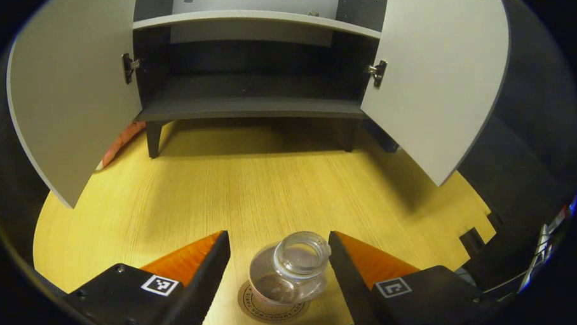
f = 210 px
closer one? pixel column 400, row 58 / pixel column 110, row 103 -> pixel column 110, row 103
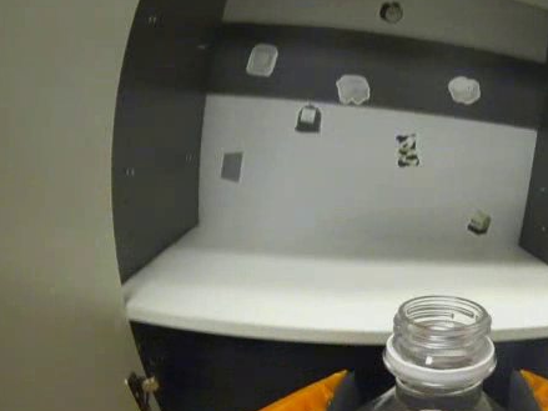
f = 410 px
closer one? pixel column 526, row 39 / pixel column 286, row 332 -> pixel column 286, row 332
